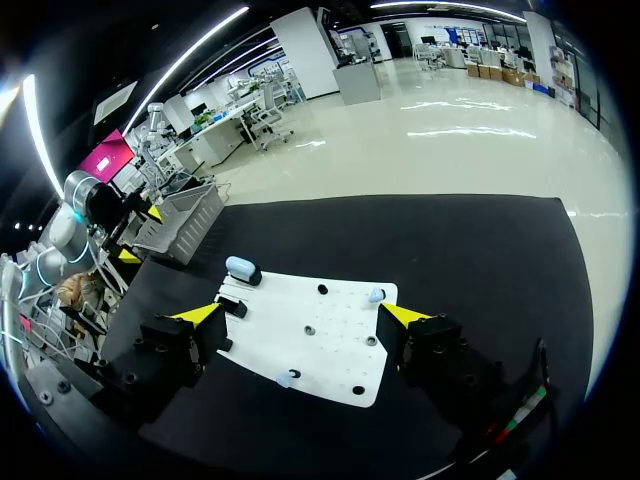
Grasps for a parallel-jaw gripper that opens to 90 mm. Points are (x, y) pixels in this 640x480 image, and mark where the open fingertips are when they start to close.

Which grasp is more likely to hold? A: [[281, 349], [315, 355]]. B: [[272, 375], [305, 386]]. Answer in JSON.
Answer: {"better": "B", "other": "misses"}

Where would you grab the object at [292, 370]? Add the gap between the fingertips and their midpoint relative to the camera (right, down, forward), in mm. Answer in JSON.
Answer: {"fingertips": [[285, 394], [291, 365]], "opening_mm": 40, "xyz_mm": [-23, 177, 210]}

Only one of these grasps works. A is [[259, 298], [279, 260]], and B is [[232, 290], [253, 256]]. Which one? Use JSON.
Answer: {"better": "B", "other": "misses"}

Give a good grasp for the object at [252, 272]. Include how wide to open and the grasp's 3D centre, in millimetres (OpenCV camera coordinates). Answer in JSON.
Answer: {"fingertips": [[238, 292], [255, 257]], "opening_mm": 70, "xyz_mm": [-101, 68, 338]}

